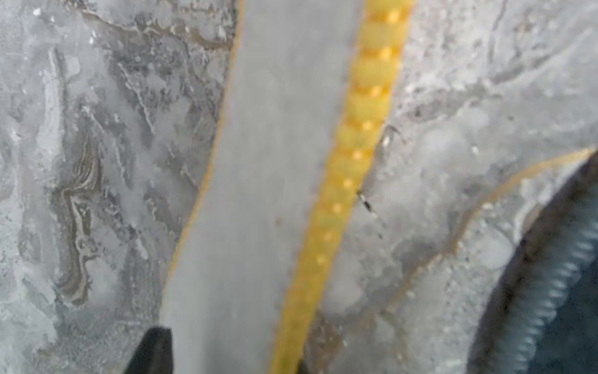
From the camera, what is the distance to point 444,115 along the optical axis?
0.092 meters

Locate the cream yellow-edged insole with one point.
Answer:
(276, 184)

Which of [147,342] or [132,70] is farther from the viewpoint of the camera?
[132,70]

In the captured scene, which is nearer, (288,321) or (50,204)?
(288,321)

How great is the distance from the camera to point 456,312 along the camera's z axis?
110 millimetres

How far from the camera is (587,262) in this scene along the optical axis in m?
0.092

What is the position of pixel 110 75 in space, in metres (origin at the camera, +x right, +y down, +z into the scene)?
(-0.059, -0.033, 0.117)

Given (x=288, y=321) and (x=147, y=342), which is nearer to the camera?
(x=147, y=342)

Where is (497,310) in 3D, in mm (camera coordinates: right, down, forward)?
(42, 24, 106)

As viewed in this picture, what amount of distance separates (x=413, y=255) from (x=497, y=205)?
0.070ft

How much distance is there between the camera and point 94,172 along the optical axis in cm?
13.6

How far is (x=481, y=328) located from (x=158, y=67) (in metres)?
0.101

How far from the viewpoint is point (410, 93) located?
0.092 m

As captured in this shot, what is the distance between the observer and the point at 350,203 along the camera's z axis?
0.107m

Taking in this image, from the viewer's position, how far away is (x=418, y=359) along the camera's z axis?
11.8 centimetres

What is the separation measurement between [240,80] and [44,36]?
0.248 feet

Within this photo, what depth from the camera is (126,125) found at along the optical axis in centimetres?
12.3
